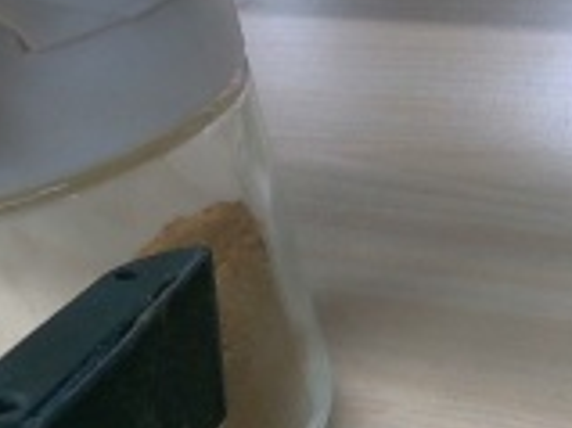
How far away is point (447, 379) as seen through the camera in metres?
0.221

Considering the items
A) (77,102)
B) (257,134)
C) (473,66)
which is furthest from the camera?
(473,66)

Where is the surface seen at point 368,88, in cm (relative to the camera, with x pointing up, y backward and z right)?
(6.0, -37.8, 4.0)

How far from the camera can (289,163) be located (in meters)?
0.337

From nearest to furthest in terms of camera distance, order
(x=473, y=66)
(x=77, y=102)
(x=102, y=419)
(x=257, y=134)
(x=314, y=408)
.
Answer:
(x=102, y=419) → (x=77, y=102) → (x=257, y=134) → (x=314, y=408) → (x=473, y=66)

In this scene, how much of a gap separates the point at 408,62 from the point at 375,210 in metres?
0.124

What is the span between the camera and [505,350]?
22.4 centimetres

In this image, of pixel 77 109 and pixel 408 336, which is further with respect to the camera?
pixel 408 336

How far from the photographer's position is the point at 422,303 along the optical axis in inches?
9.77

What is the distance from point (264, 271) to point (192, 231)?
0.022 metres

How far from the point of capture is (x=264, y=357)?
0.568ft

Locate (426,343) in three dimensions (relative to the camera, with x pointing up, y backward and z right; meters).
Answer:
(-0.039, -0.234, 0.042)

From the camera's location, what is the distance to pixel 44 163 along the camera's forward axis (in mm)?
132

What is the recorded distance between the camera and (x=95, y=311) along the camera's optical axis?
84 mm

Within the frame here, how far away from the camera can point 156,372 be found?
8.3 cm

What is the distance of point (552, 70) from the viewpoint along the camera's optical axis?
0.359 metres

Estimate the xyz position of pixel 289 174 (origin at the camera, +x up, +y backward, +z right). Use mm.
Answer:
(16, -330, 3)

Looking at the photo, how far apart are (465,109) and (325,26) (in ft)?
0.440

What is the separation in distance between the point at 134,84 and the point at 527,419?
0.134m

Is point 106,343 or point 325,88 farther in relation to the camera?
point 325,88

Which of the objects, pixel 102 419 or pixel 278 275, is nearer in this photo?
pixel 102 419

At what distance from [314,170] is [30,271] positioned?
19.6 centimetres

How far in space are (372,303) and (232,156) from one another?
0.116 metres
